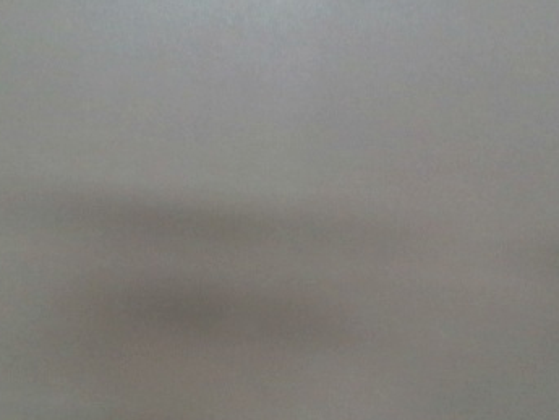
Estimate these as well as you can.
Camera distance of the spot at (347, 278)? Measure in cm. A rough figure will do. Number only.
59
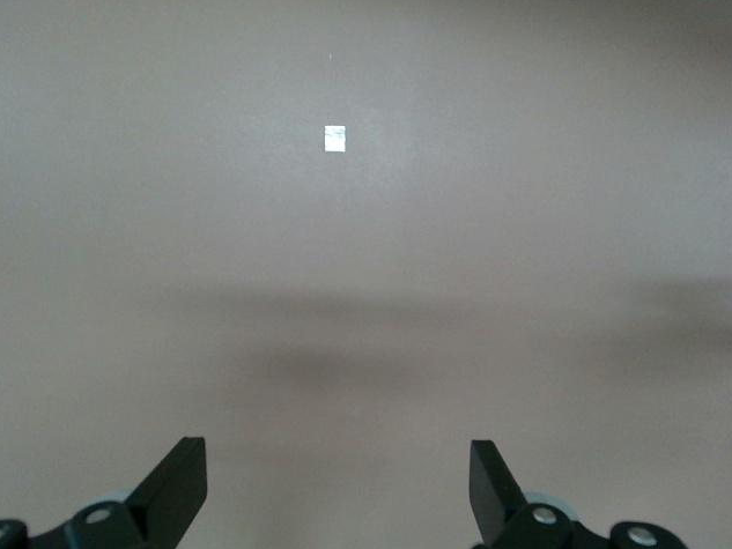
Camera distance of the spot at (516, 67)? Measure in cm. A rough figure will do. Number only.
53
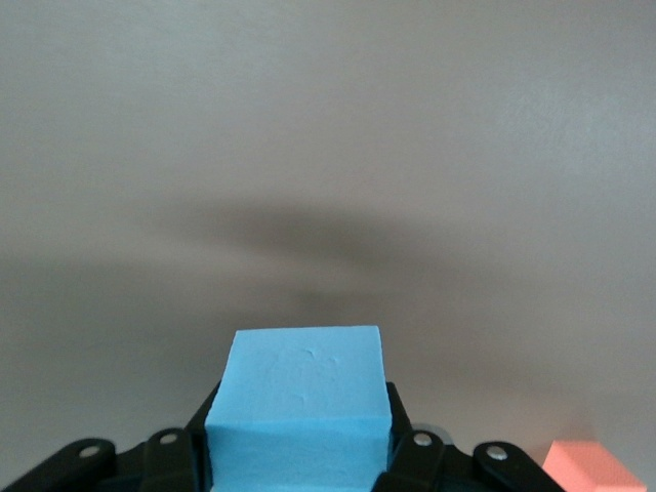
Camera distance of the spot at (516, 164)? Measure in cm. A rough figure will do. Number only.
31
